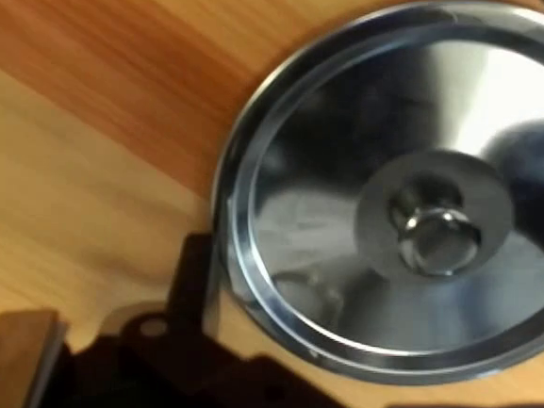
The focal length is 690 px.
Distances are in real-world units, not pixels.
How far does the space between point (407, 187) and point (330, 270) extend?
28 millimetres

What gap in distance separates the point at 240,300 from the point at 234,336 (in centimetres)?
1.5

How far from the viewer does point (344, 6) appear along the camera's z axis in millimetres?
140

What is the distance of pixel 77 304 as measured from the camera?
0.574 ft

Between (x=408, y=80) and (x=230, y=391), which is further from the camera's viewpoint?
(x=408, y=80)

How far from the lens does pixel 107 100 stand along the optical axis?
5.89 inches

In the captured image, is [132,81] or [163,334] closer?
[163,334]

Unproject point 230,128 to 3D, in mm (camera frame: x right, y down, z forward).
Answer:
(-9, -16, 150)

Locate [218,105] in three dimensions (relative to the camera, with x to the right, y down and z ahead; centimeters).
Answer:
(-1.2, -2.2, 15.0)

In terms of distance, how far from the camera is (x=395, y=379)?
17.8cm

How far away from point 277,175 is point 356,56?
0.032 metres

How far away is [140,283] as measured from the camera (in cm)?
17.2

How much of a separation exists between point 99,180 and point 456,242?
0.270ft

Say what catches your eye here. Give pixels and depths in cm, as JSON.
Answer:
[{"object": "knob", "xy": [438, 241], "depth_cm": 15.5}, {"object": "lid", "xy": [433, 131], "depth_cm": 14.9}, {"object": "counter", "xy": [65, 54], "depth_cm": 14.5}]

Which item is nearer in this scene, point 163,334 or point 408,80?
point 163,334

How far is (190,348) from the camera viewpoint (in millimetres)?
107

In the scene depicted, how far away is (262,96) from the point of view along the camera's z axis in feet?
0.478

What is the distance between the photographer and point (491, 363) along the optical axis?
0.577ft
